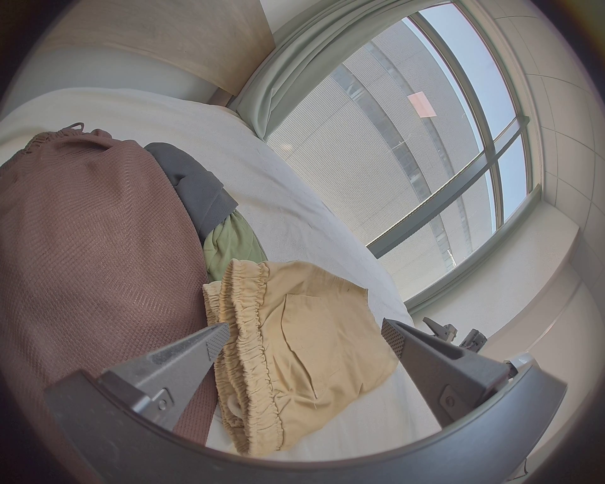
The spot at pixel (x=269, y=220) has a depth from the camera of 346 mm.
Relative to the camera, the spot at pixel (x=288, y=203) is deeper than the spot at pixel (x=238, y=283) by 383 mm.
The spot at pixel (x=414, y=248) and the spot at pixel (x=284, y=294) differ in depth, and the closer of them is the spot at pixel (x=284, y=294).
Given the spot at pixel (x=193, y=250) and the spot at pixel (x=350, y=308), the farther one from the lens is the spot at pixel (x=350, y=308).
